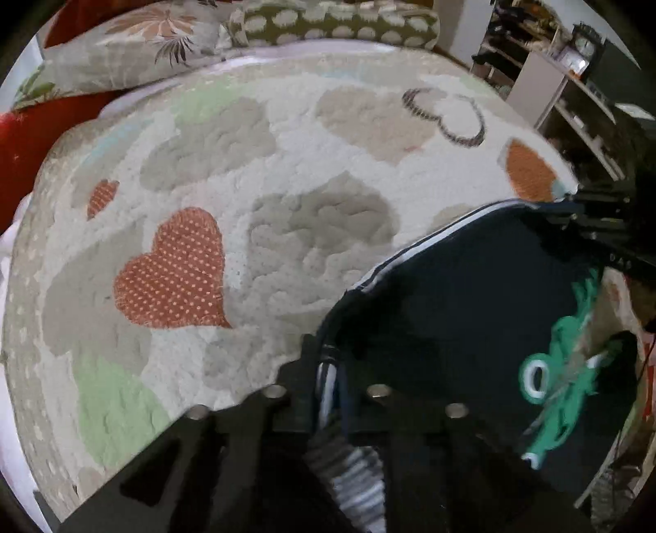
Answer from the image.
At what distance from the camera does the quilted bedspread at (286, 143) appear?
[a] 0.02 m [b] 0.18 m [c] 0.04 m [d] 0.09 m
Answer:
b
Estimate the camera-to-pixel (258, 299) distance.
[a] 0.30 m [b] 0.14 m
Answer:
b
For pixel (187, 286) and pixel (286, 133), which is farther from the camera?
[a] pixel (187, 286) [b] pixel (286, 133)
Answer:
b
